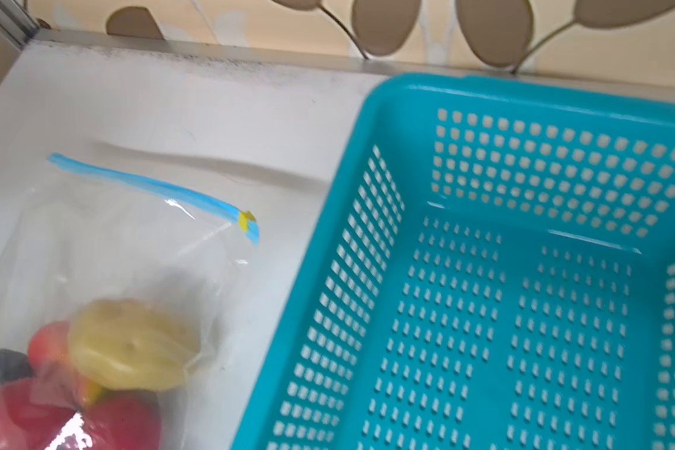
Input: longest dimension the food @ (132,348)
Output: 93 mm
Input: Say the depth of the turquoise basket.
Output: 311 mm
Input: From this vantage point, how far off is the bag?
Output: 390 mm
